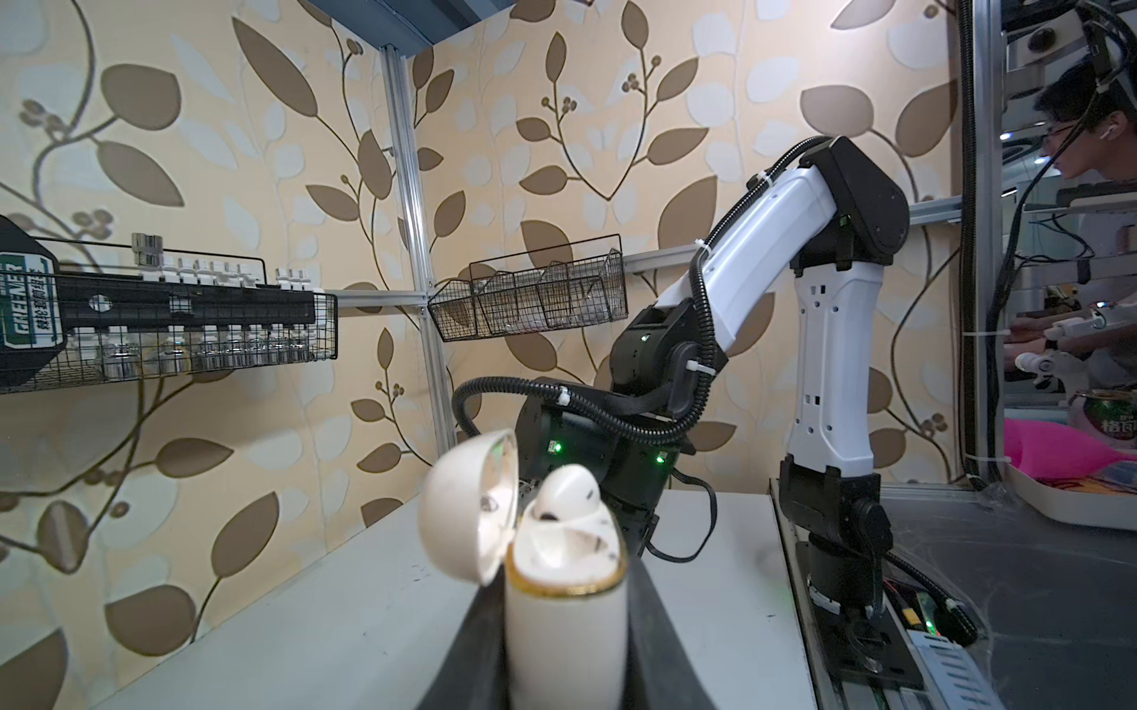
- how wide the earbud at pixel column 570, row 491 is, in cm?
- 1.3 centimetres
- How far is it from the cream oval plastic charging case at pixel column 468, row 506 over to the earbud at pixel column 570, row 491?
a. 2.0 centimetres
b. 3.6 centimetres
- a
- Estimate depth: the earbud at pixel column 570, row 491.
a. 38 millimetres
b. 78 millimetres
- b
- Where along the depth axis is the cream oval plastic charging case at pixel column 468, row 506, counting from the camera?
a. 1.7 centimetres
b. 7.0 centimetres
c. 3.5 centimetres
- b
